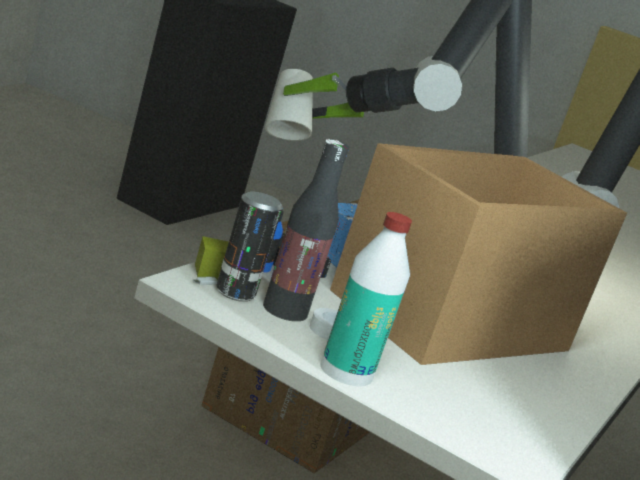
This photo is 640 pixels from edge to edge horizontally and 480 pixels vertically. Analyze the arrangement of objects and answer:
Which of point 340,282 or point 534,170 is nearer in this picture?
point 340,282

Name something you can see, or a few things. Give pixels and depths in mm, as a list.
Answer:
- bottle (369, 305): 1176 mm

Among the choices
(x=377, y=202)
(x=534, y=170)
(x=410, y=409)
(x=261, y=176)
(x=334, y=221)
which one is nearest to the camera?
(x=410, y=409)

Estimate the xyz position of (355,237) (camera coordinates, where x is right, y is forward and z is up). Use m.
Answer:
(0.048, 1.416, 0.003)

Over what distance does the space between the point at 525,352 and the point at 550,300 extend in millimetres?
82

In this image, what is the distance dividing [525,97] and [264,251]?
2.054 ft

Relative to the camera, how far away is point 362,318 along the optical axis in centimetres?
118.2

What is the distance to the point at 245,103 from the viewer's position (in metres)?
3.89

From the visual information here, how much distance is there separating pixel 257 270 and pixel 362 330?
19.6 cm

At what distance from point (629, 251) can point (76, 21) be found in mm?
3312

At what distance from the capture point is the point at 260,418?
260.8 centimetres

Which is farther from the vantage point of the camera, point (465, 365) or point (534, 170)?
point (534, 170)

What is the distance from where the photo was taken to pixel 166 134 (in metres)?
3.71

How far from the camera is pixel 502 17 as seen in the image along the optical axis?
1681 mm

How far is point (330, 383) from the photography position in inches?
47.30

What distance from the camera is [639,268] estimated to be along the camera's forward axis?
2011 millimetres

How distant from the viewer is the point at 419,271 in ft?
4.33

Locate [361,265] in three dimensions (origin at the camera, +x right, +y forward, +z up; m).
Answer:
(0.047, 1.174, -0.029)
